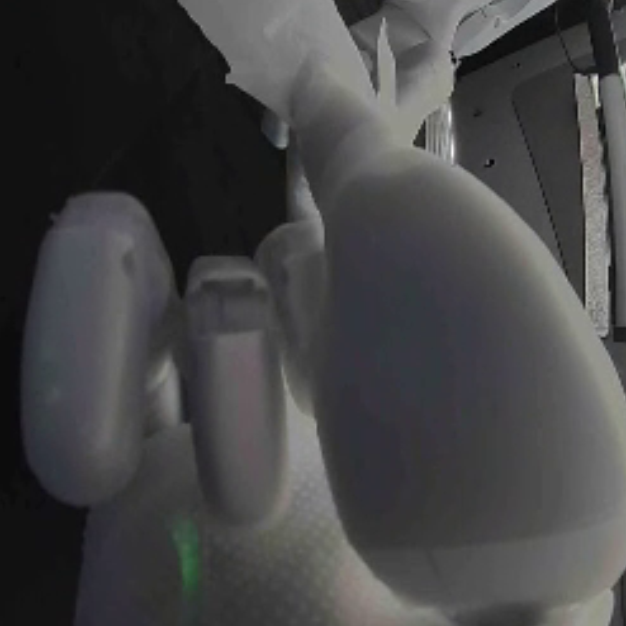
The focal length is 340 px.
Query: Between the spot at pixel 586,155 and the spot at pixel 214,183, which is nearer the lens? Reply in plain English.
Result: The spot at pixel 586,155 is the nearer one.
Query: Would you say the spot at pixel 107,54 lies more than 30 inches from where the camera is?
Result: no
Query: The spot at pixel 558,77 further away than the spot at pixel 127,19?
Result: yes
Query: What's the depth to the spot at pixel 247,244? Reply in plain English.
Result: The depth is 30.5 inches.
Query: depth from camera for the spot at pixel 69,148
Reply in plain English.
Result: Its depth is about 18.2 inches.
